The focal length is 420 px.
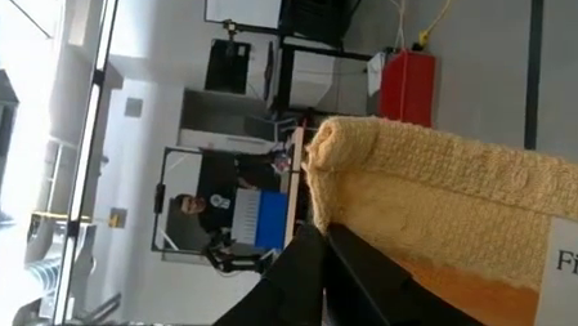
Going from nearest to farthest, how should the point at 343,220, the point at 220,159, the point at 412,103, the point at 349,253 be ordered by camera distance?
the point at 349,253, the point at 343,220, the point at 412,103, the point at 220,159

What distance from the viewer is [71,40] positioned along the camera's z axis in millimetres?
3965

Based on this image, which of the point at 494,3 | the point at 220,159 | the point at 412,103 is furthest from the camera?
the point at 220,159

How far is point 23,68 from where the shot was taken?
10.169 ft

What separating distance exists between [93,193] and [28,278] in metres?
1.033

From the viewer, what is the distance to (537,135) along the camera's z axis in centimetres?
176.8

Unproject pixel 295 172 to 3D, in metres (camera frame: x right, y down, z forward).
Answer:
(0.048, 0.071, 3.253)

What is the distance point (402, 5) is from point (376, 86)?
2.345ft

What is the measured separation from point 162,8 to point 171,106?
3.363 ft

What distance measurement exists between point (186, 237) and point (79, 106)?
5.477ft

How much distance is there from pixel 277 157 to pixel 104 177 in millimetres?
1997

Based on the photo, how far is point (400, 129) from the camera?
11.5 centimetres

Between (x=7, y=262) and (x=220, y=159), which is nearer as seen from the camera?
(x=7, y=262)

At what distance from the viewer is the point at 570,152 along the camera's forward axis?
5.165 feet

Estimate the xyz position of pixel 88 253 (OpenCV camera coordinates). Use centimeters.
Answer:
(-212.6, 95.4, 431.7)

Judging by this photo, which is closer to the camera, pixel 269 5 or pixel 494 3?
pixel 494 3

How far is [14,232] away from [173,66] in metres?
2.190

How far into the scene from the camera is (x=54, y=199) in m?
4.094

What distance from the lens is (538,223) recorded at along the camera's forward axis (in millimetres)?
117

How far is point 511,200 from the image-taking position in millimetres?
117

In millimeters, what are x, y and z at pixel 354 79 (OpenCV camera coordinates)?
(667, -851, 4281)

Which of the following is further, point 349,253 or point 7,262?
point 7,262

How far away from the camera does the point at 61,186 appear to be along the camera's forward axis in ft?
13.432
